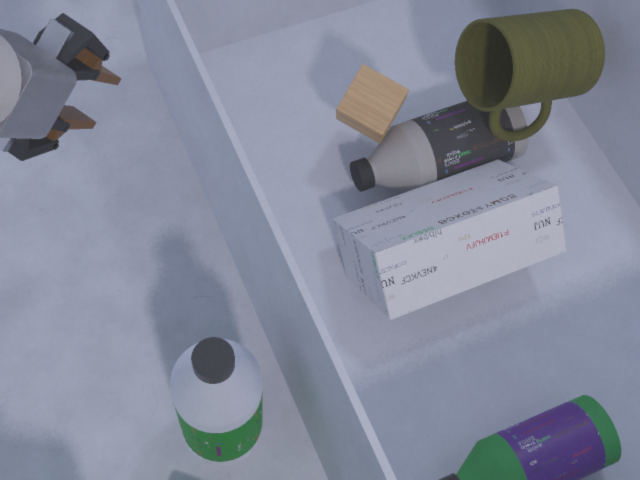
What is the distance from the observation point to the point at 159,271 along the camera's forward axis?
0.840 metres

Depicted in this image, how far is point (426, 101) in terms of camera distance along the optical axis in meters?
0.943

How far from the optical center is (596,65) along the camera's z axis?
32.03 inches

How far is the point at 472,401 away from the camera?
79.6 cm

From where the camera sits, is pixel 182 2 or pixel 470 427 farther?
pixel 182 2

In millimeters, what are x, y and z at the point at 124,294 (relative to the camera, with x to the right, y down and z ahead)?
(-179, 50, 827)

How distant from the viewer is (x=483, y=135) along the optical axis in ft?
2.786

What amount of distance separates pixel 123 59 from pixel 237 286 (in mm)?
290

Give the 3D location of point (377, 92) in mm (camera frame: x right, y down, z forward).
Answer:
(52, -133, 812)

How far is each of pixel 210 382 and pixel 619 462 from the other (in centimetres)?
38.0

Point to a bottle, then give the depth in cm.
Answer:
(438, 148), 83.8 cm

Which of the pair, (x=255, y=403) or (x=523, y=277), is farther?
(x=523, y=277)

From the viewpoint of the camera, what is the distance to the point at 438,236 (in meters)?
0.746

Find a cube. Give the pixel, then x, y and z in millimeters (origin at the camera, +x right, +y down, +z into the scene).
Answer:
(371, 103), at (46, -123, 812)

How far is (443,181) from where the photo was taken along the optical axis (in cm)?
84.0

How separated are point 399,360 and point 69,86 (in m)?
0.397

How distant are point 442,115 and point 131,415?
39.5 centimetres

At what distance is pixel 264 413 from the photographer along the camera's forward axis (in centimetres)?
78.3
